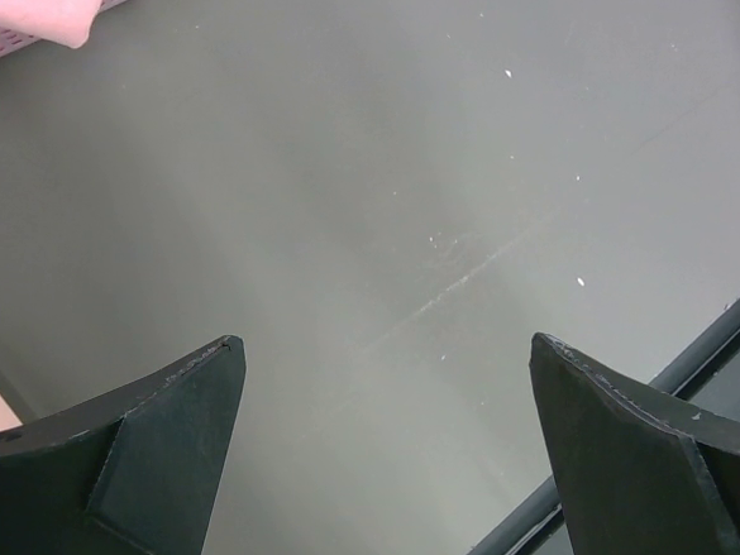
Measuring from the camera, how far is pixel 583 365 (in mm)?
112

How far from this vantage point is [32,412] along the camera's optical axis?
1.032 feet

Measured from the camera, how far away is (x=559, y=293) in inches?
16.51

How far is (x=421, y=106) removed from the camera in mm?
389

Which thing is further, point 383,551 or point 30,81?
point 383,551

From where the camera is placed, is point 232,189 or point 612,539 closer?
point 612,539

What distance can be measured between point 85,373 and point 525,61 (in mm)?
412

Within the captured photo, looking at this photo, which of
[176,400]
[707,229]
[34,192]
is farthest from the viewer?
[707,229]

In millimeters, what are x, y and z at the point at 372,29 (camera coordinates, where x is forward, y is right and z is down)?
(380, 2, -190)

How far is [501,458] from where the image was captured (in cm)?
40.2

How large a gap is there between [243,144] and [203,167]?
0.033 metres

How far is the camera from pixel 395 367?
0.379 meters

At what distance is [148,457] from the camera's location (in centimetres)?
9.2

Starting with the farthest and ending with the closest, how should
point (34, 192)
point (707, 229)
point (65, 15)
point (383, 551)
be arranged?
1. point (707, 229)
2. point (383, 551)
3. point (34, 192)
4. point (65, 15)

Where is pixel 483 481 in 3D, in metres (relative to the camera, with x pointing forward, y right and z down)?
(0.397, 0.093, 0.166)

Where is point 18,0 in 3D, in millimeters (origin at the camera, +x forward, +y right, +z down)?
(208, -146, -115)

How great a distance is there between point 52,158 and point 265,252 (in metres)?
0.146

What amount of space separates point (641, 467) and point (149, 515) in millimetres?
89

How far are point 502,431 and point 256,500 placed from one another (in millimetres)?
200

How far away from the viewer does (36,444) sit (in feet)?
0.231

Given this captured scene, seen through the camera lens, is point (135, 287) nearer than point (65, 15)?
No

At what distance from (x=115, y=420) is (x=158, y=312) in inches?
10.65

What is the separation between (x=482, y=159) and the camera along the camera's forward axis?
0.402 m
